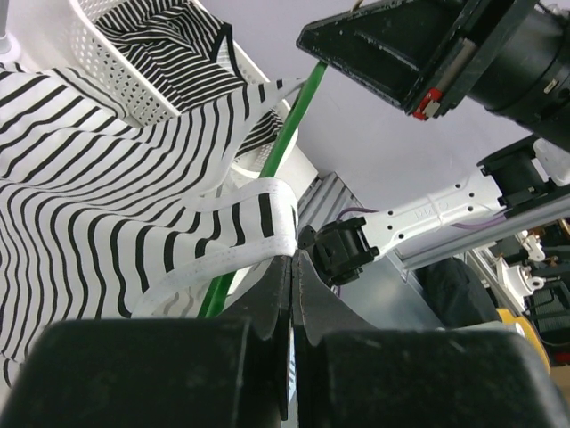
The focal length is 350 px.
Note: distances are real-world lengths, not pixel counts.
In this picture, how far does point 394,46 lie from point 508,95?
0.075 metres

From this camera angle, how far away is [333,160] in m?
0.814

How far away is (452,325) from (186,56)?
81.8 centimetres

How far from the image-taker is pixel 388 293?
0.765 meters

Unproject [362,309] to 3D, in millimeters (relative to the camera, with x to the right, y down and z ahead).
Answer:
(143, 185, 676)

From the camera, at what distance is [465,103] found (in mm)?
651

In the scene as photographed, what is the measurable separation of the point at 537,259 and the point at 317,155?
3.016 feet

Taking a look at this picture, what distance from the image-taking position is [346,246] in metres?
0.483

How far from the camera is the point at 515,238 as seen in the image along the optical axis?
1.276m

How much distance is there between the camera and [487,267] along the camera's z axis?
1.236m

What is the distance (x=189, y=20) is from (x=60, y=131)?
29.5cm

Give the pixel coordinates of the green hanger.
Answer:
(280, 147)

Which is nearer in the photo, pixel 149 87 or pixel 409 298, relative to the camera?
pixel 149 87

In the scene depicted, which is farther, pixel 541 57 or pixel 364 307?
pixel 364 307

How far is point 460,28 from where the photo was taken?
0.190 m

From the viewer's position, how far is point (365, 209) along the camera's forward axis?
0.845 m

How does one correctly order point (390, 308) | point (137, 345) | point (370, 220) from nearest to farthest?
point (137, 345) < point (370, 220) < point (390, 308)

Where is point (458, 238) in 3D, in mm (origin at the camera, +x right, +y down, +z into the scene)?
(381, 54, 782)
